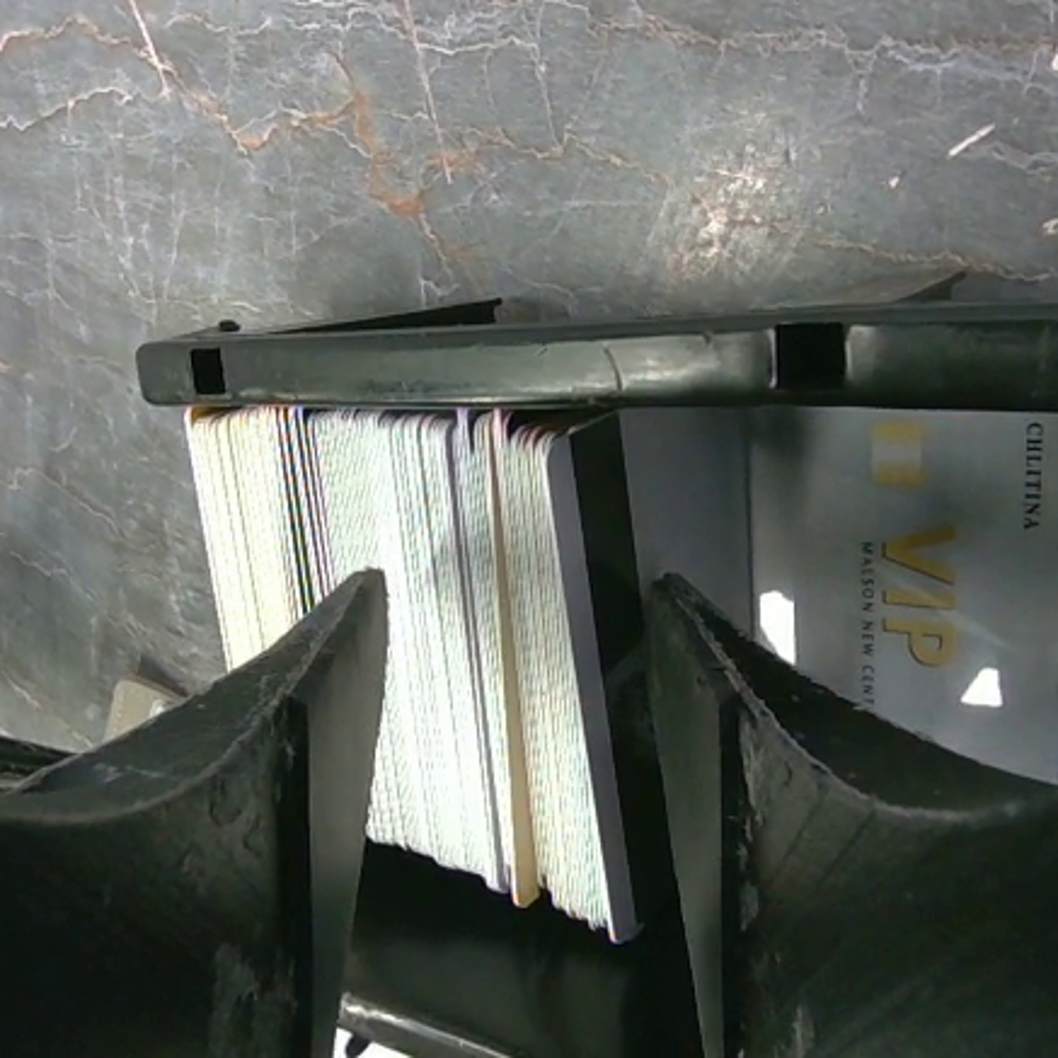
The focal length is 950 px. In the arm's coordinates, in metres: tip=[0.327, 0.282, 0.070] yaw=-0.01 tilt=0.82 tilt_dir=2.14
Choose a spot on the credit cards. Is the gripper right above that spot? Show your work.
Credit cards: at (407, 526)
Where the gripper would land: (518, 589)
Offset right in the image ≈ -0.023 m
Offset up in the image ≈ 0.007 m
Image right, in the arm's axes = (cos(yaw), sin(yaw)) = (cos(-0.01), sin(-0.01)) = (1.000, -0.010)
Image up, in the arm's axes = (-sin(yaw), cos(yaw)) = (0.010, 1.000)
Move = offset right × image right + offset up × image up = -0.023 × (1.000, -0.010) + 0.007 × (0.010, 1.000) = (-0.023, 0.007) m
Goal = tip + move = (0.327, 0.282) + (-0.023, 0.007) = (0.304, 0.289) m
Distance to move = √((-0.023)² + 0.007²) = 0.024 m
Lined up (within 0.02 m)? 0.024 ≥ 0.02, so no
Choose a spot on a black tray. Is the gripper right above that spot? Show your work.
Black tray: at (676, 357)
Where the gripper would land: (518, 589)
Offset right in the image ≈ 0.034 m
Offset up in the image ≈ 0.040 m
Image right, in the arm's axes = (cos(yaw), sin(yaw)) = (cos(-0.01), sin(-0.01)) = (1.000, -0.010)
Image up, in the arm's axes = (-sin(yaw), cos(yaw)) = (0.010, 1.000)
Move = offset right × image right + offset up × image up = 0.034 × (1.000, -0.010) + 0.040 × (0.010, 1.000) = (0.034, 0.040) m
Goal = tip + move = (0.327, 0.282) + (0.034, 0.040) = (0.361, 0.322) m
Distance to move = √(0.034² + 0.040²) = 0.052 m
Lined up (within 0.02 m)? 0.052 ≥ 0.02, so no
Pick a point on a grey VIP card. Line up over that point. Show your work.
Grey VIP card: at (921, 587)
Where the gripper would land: (518, 589)
Offset right in the image ≈ 0.054 m
Offset up in the image ≈ -0.006 m
Image right, in the arm's axes = (cos(yaw), sin(yaw)) = (cos(-0.01), sin(-0.01)) = (1.000, -0.010)
Image up, in the arm's axes = (-sin(yaw), cos(yaw)) = (0.010, 1.000)
Move = offset right × image right + offset up × image up = 0.054 × (1.000, -0.010) + (-0.006) × (0.010, 1.000) = (0.054, -0.007) m
Goal = tip + move = (0.327, 0.282) + (0.054, -0.007) = (0.381, 0.275) m
Distance to move = √(0.054² + (-0.007)²) = 0.054 m
Lined up already (within 0.02 m)? 0.054 ≥ 0.02, so no
